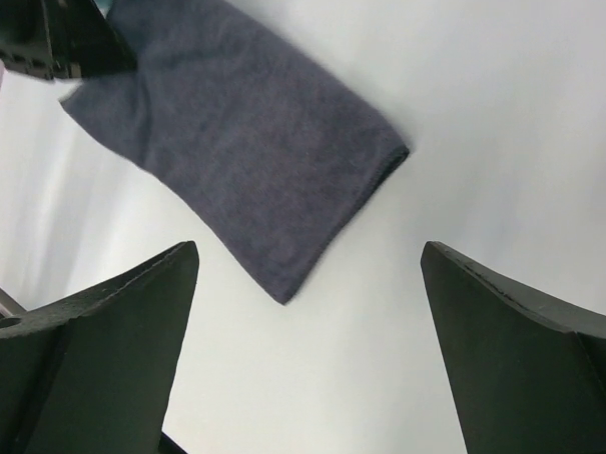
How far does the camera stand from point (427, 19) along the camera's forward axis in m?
0.318

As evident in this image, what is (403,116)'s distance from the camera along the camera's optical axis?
32.1 centimetres

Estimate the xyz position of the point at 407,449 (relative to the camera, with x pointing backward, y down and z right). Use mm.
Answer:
(-296, 172, 81)

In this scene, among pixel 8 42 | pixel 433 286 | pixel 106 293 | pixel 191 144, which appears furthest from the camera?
pixel 191 144

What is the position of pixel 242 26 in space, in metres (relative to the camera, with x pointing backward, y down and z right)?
(-0.364, -0.191, -0.057)

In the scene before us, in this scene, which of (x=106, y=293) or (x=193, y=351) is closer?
(x=106, y=293)

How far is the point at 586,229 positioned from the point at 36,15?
15.65 inches

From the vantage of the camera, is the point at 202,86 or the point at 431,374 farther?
the point at 202,86

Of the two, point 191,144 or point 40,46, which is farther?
point 191,144

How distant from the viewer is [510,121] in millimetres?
283

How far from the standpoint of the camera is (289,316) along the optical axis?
0.353 m

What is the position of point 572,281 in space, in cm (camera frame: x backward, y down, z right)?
(-25.6, 3.7, 18.3)

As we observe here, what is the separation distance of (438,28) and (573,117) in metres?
0.127

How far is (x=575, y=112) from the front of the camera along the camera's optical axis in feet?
0.867

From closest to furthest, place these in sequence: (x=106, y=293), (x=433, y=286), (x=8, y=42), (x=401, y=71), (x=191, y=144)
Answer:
(x=106, y=293) < (x=433, y=286) < (x=8, y=42) < (x=401, y=71) < (x=191, y=144)

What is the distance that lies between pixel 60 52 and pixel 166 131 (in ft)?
0.458

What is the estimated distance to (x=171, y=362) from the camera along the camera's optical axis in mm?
123

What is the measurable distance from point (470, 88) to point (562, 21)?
0.242ft

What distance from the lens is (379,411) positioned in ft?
1.013

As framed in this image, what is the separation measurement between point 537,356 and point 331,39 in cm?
34.9

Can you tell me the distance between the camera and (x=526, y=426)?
0.268 ft

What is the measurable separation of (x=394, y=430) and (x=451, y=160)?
0.218 metres

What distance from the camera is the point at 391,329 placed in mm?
310
